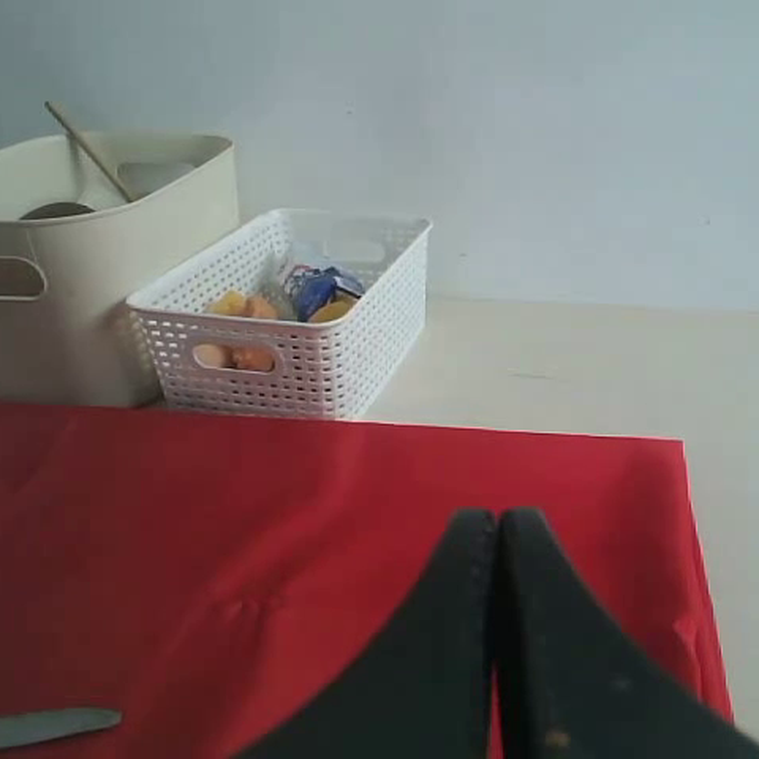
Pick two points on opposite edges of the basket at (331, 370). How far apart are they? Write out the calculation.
True span ≈ 21.9 cm
Opposite edges: (128, 302), (422, 322)
Span in pixels = √((422 - 128)² + (322 - 302)²) = 295 px
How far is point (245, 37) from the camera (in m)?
0.633
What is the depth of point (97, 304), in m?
0.499
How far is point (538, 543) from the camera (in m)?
0.103
